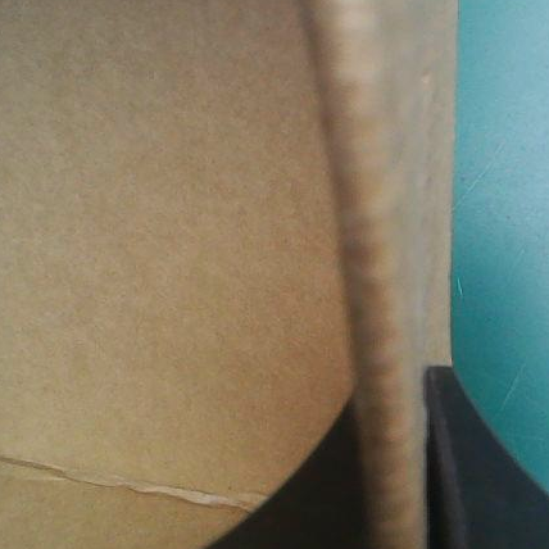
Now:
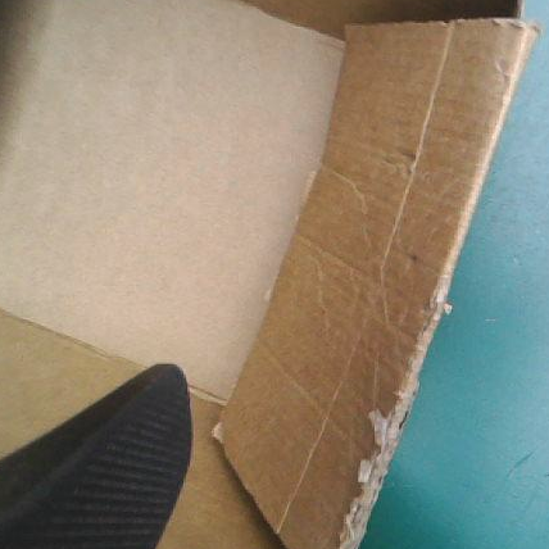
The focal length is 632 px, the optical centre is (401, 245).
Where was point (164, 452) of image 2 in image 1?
on the gripper
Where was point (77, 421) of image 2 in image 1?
on the gripper
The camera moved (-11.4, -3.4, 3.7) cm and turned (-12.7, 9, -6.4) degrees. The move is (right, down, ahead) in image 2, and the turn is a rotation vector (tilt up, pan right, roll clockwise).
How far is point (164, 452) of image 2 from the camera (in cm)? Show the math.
Same point in image 1: it moves with the camera, so can't triangulate
Estimated depth ~ 11.0 cm
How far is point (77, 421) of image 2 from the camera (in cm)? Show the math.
Same point in image 1: it moves with the camera, so can't triangulate
Estimated depth ~ 9.5 cm
